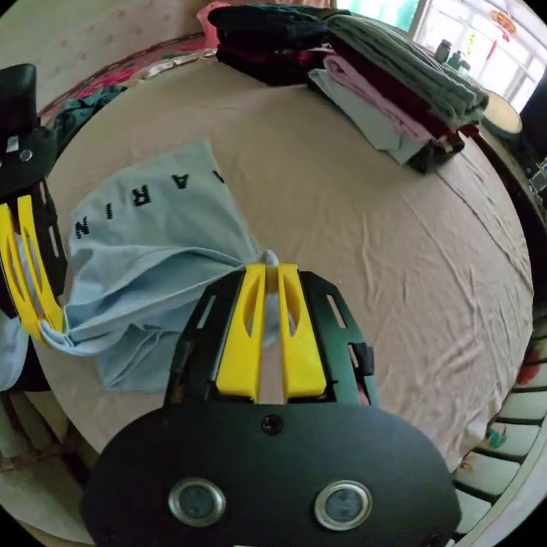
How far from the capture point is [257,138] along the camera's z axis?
0.321 metres

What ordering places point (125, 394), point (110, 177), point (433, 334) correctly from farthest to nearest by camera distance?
point (110, 177)
point (433, 334)
point (125, 394)

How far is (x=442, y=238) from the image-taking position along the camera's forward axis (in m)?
0.280

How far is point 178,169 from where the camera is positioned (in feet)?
0.928

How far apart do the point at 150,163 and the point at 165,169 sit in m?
0.045

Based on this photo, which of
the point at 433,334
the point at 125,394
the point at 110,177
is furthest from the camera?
the point at 110,177

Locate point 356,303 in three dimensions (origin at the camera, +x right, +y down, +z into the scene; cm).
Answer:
(10.1, 3.6, 23.7)

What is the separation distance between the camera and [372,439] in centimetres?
4.1

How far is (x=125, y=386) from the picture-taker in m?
0.180

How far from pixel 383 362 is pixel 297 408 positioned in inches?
8.65

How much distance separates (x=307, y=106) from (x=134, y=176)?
1.291ft

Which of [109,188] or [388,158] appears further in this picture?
[388,158]

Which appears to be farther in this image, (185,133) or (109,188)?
(185,133)

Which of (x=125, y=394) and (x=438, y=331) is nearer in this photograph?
(x=125, y=394)

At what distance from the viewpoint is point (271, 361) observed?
8.30 inches

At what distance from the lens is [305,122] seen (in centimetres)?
34.8

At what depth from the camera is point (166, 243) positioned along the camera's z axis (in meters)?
0.245

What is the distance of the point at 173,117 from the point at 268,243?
385mm

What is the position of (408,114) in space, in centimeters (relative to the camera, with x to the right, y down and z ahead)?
(25.6, -29.5, 26.5)

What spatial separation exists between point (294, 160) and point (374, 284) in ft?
0.757

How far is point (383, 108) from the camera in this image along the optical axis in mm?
297

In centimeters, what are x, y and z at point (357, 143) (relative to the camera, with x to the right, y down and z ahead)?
(16.8, -25.5, 33.7)

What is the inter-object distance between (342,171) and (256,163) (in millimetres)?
142
